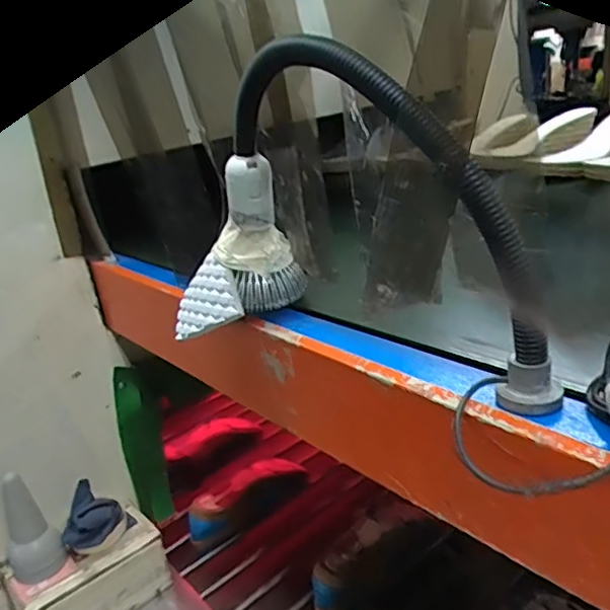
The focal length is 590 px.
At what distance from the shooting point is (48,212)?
30.89 inches

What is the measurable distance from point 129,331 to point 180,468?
15.99 inches

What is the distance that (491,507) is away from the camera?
369 mm

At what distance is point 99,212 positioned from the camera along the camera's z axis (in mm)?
845

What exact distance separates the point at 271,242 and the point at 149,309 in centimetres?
40.3

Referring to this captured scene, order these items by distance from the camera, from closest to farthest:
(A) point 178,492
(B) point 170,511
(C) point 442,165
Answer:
(C) point 442,165 → (B) point 170,511 → (A) point 178,492

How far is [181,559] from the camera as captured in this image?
3.236ft

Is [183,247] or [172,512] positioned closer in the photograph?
[183,247]

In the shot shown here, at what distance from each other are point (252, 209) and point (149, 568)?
0.62m

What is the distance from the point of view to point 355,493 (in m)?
1.19

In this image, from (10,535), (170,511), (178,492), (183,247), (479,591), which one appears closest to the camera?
(183,247)

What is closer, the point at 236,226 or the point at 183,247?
the point at 236,226

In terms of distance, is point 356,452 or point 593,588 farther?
point 356,452

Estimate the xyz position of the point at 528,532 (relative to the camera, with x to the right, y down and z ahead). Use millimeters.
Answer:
(132, 134, 351)

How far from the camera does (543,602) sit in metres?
0.76

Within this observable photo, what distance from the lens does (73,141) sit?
29.51 inches

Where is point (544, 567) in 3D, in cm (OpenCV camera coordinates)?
(14.2, 15.6, 35.2)

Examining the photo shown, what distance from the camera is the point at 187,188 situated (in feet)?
2.32

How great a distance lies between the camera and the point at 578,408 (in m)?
0.34

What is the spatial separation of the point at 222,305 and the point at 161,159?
0.847ft

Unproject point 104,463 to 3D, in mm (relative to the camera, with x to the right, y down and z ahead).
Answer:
(-311, 246, 922)

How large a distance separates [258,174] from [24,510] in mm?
614

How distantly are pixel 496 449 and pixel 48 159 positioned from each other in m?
0.72
